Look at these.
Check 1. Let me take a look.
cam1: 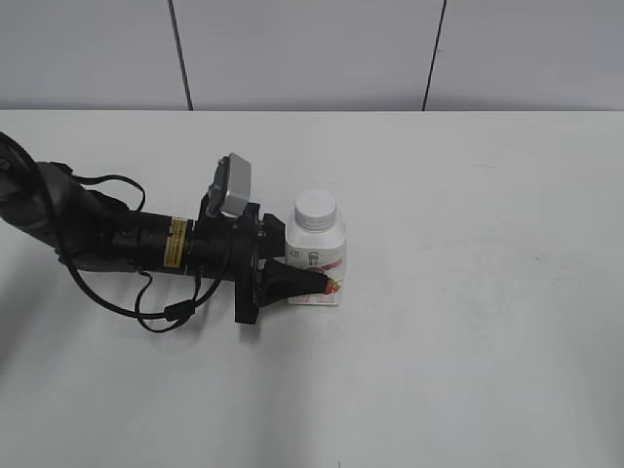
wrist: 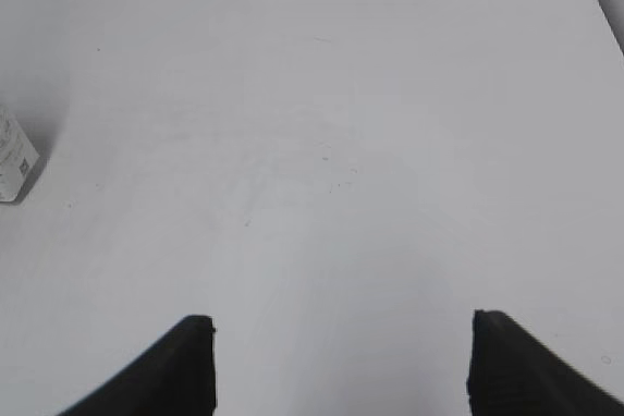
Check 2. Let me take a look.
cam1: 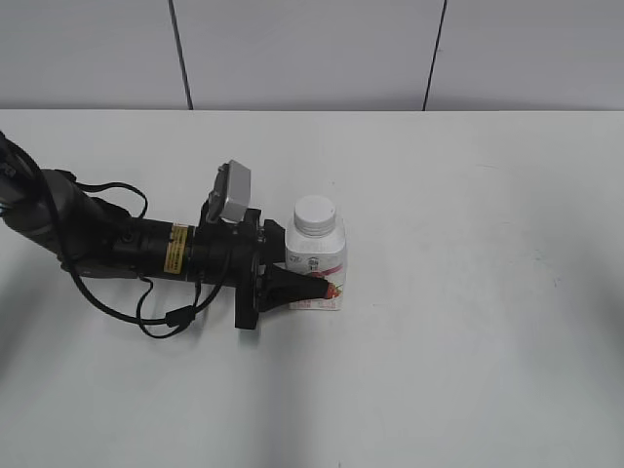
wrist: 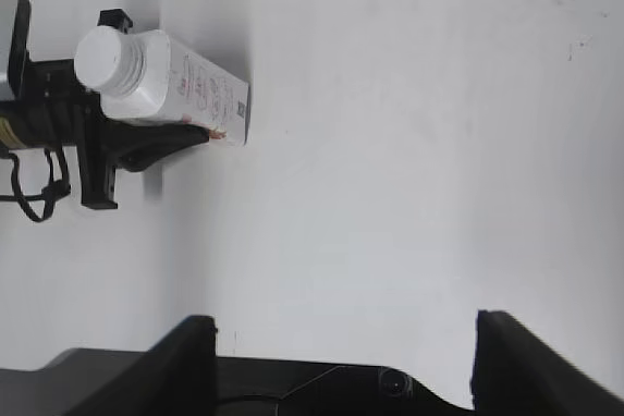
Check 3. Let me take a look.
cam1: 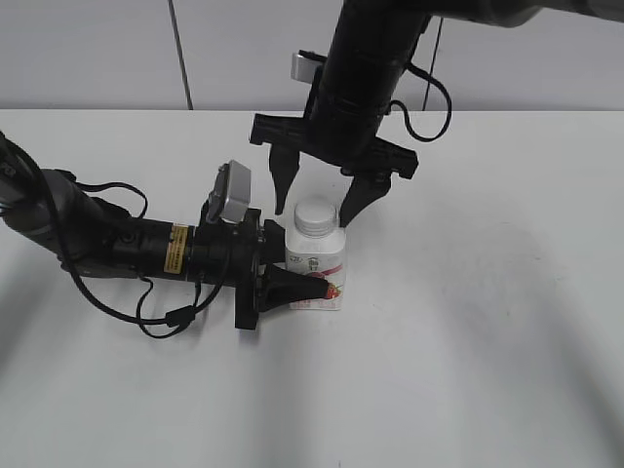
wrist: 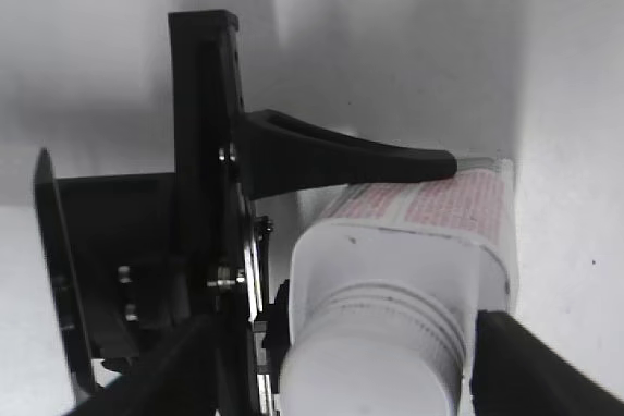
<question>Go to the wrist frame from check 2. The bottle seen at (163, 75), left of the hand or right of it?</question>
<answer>Left</answer>
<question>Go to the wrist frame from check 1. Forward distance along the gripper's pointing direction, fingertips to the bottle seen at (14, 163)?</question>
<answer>About 31.2 centimeters</answer>
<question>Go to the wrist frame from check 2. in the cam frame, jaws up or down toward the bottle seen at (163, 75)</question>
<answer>Up</answer>
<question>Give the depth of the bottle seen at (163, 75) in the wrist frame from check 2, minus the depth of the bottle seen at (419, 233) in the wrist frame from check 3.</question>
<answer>21.3 centimeters</answer>
